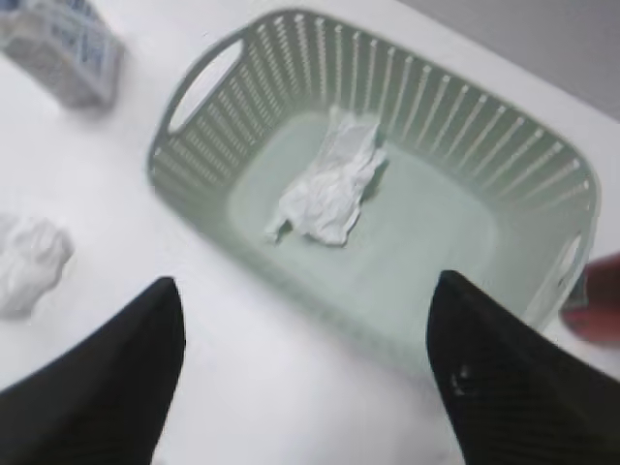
required lateral move for the basket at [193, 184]	Left
side shift to align with the carton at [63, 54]	Left by 0.146 m
the carton forward distance from tips along the gripper's axis	0.215 m
the red drink can L-R distance from jaws	Right by 0.149 m
remaining stroke from the gripper tips to the basket	0.168 m
Up or down in image to aim the gripper at the carton	Up
